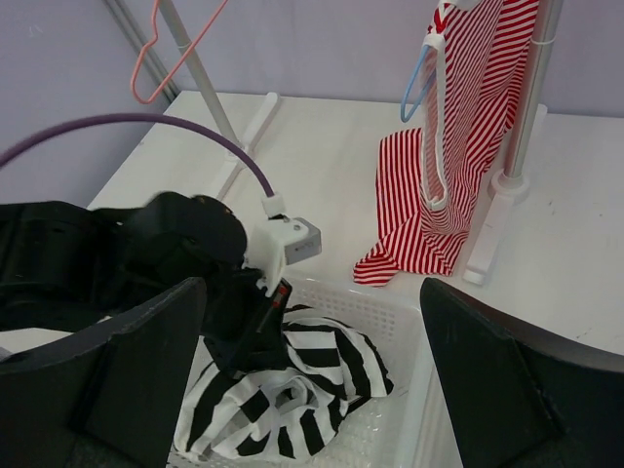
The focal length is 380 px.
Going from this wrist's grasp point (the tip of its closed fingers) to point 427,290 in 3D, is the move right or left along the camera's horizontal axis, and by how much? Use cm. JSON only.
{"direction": "right", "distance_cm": 4.4}

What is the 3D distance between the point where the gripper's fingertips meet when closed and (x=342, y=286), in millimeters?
321

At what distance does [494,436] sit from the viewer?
0.091 metres

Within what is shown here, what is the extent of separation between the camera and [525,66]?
42.6 centimetres

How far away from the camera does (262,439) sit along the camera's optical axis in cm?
36.8

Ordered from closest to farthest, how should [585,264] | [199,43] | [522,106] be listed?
1. [522,106]
2. [585,264]
3. [199,43]

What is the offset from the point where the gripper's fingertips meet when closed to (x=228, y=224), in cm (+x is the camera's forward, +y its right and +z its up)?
(12.9, -6.2, 2.9)

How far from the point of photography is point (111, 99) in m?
0.871

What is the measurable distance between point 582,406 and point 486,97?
1.898 feet

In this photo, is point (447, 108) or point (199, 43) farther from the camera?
point (199, 43)

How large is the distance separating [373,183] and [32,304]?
0.543 m

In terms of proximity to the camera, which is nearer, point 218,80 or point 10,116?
point 10,116

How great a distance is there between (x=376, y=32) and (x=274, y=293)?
0.549 m

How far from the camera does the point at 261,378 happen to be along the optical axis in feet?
1.256

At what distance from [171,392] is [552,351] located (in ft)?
0.340

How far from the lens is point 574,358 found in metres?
0.072

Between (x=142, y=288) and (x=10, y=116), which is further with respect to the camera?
(x=10, y=116)

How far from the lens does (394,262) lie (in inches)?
22.06

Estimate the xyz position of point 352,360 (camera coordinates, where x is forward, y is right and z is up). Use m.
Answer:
(0.452, 0.043, -0.145)

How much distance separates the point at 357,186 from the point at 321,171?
0.272 feet

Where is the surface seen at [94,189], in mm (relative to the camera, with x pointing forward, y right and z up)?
(879, -515, 113)

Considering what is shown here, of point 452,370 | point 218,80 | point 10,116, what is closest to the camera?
point 452,370

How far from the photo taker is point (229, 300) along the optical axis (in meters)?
0.324

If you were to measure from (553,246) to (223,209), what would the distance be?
476 millimetres

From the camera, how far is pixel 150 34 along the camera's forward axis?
0.869 meters

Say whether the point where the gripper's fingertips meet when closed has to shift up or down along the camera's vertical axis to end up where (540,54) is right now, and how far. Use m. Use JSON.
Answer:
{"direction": "up", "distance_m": 0.214}

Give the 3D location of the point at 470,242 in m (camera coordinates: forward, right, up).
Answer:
(0.562, 0.228, -0.006)
